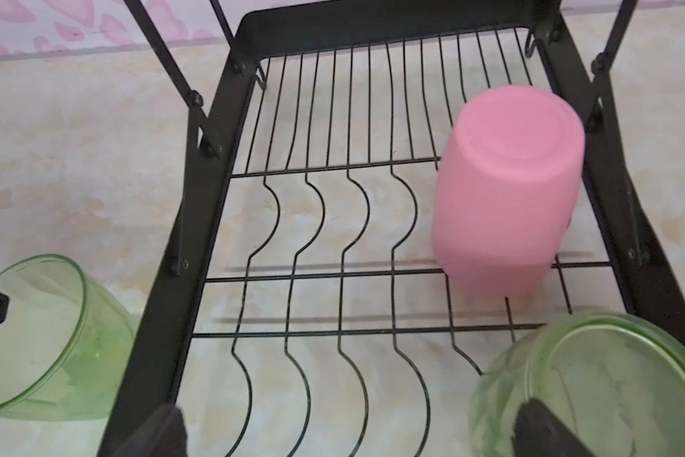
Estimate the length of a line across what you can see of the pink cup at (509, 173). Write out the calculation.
Physical size ≈ 12.0 cm
Opposite edges: (488, 297), (525, 85)
Size in the image = √((525 - 488)² + (297 - 85)²) = 215 px
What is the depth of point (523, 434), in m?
0.09
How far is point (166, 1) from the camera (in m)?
0.52
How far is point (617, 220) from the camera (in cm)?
25.2
